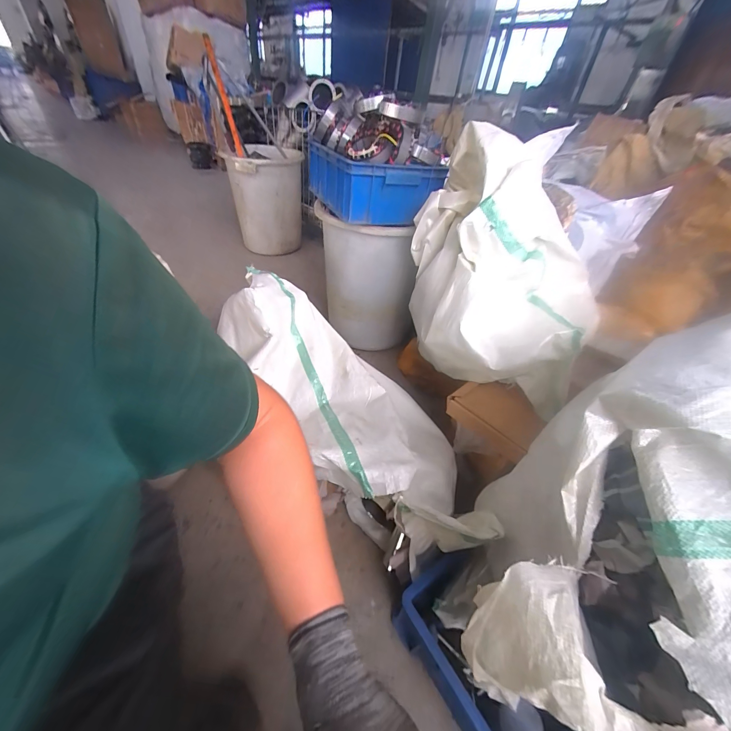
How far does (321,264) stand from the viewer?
1823 millimetres

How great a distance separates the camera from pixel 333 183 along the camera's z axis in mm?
821

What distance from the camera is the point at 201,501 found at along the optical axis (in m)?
0.720

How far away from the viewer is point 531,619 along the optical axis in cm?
26.2

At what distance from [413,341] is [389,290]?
0.196 m

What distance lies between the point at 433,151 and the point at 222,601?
1.082 meters

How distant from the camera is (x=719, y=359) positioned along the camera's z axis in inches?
11.47

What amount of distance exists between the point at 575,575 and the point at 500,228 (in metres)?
0.542

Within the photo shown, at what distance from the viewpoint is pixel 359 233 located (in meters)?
0.854

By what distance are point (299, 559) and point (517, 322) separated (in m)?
0.555

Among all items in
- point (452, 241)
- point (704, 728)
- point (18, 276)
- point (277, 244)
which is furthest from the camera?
point (277, 244)

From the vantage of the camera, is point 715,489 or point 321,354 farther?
point 321,354

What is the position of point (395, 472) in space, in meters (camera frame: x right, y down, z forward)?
(0.056, 0.197, 0.576)

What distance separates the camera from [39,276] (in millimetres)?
137

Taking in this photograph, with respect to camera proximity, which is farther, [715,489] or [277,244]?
[277,244]

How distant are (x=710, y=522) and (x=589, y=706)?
0.557 ft

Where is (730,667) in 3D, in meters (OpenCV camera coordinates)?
(0.256, 0.212, 0.219)

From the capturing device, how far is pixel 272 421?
35.3 centimetres

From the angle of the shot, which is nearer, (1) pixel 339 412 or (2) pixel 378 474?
(2) pixel 378 474

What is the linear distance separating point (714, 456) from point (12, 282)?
47.8 centimetres

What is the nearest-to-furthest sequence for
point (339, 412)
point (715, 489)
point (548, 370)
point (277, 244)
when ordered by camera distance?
1. point (715, 489)
2. point (548, 370)
3. point (339, 412)
4. point (277, 244)

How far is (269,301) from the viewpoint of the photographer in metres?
0.777

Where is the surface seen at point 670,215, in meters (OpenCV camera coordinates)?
(1.121, -0.554, 1.149)
